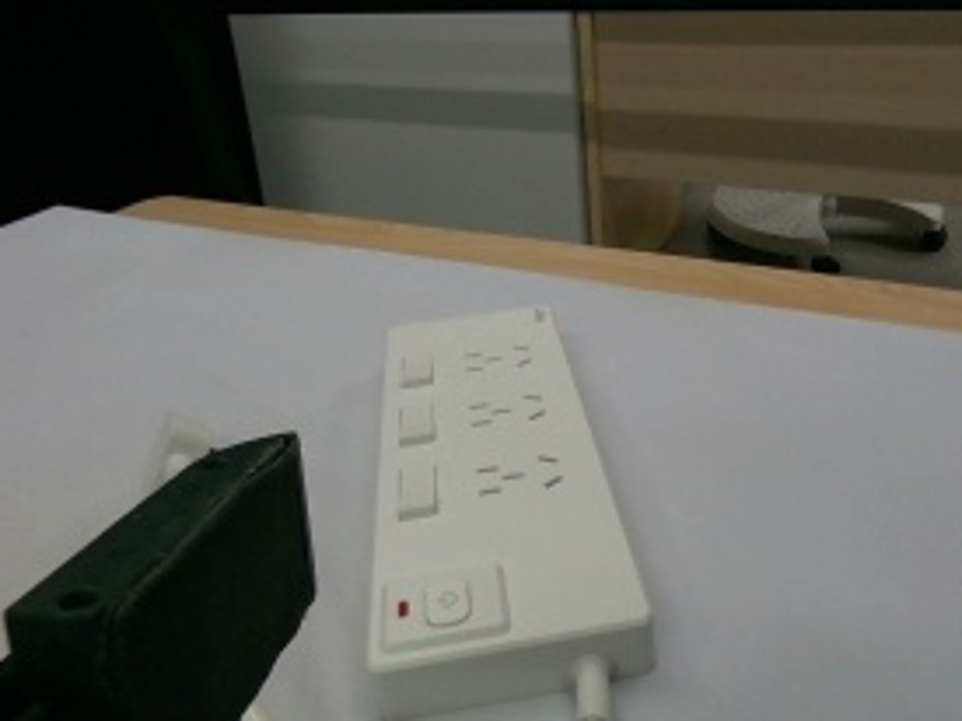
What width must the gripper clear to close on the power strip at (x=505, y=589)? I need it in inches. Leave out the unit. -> 3.2
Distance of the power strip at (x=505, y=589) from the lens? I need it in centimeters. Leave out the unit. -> 23.8
